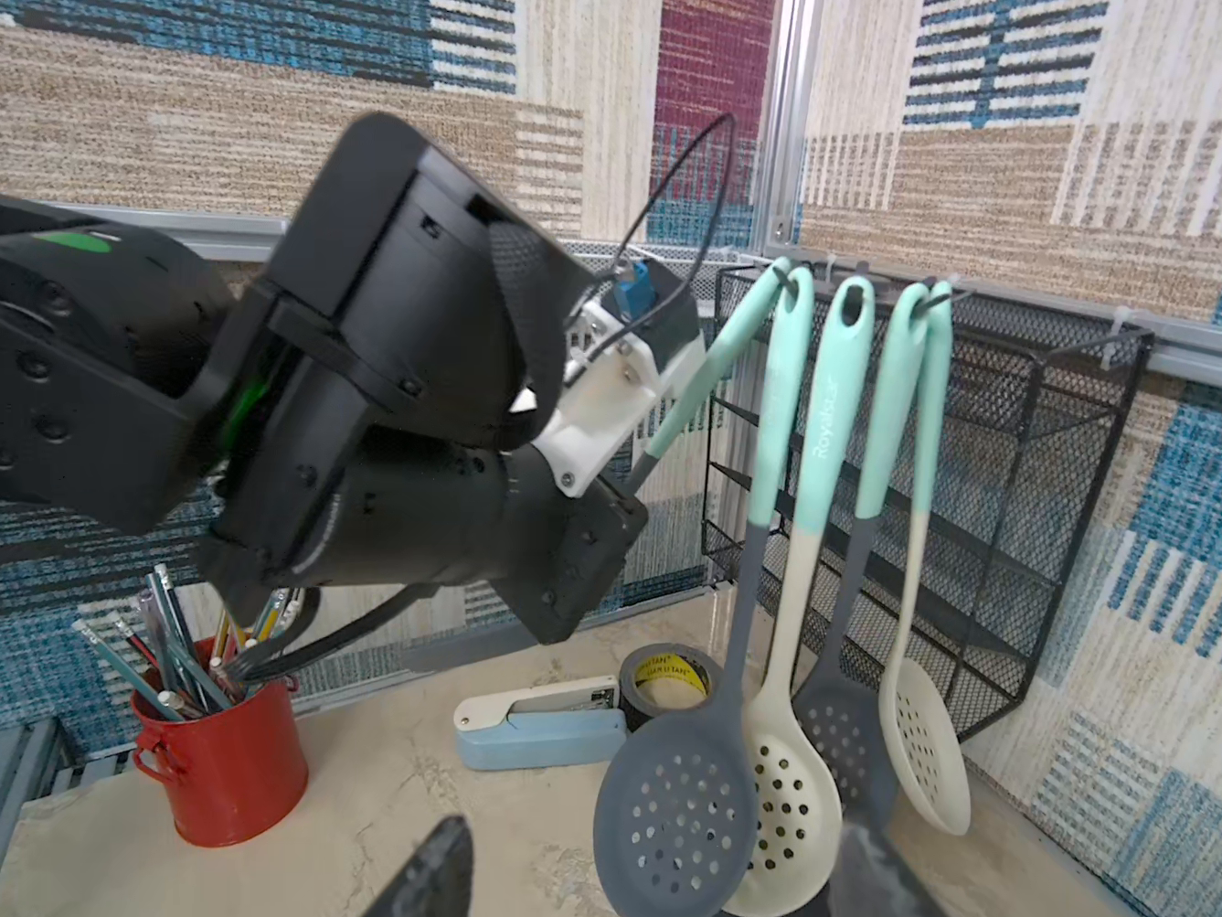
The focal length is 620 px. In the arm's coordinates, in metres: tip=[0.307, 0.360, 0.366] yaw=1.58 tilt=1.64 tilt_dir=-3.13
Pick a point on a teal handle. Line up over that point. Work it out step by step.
Teal handle: pixel (899, 359)
Spot straight below the gripper: below the image
Offset right in the image: about 0.102 m
Offset up in the image: about 0.208 m
Image right, in the arm's axes = (cos(yaw), sin(yaw)) = (cos(1.58), sin(1.58)) = (-0.009, 1.000)
Image up, in the arm's axes = (-sin(yaw), cos(yaw)) = (-1.000, -0.009)
Move = offset right * image right + offset up * image up = 0.102 * (-0.009, 1.000) + 0.208 * (-1.000, -0.009) = (-0.209, 0.100) m
Target = tip + move = (0.307, 0.360) + (-0.209, 0.100) = (0.098, 0.460) m
Length of the move = sqrt((-0.209)^2 + 0.100^2) = 0.232 m
Lined up before moving (within 0.02 m)? 0.232 >= 0.02, so no
